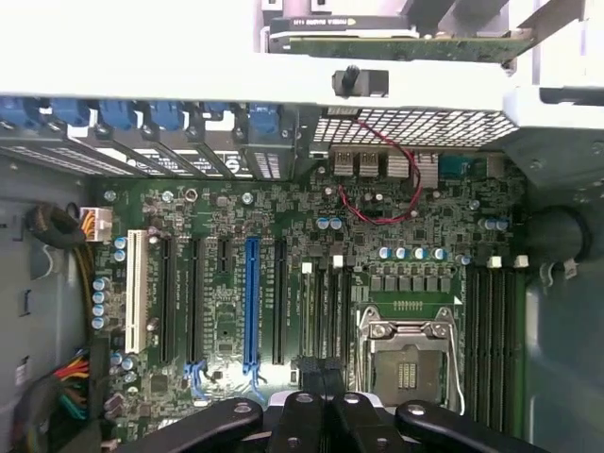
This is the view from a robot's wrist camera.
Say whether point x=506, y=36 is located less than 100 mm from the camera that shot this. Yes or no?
No
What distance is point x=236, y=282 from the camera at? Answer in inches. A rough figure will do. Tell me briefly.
Point x=236, y=282 sits 11 in from the camera.
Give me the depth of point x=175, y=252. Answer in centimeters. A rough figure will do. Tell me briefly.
The depth of point x=175, y=252 is 27 cm.
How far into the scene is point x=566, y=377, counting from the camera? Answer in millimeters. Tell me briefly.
From where the picture was taken, point x=566, y=377 is about 245 mm away.
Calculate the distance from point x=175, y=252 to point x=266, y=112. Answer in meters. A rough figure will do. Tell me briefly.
Point x=175, y=252 and point x=266, y=112 are 0.16 m apart.
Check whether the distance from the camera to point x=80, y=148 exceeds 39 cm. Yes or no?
No
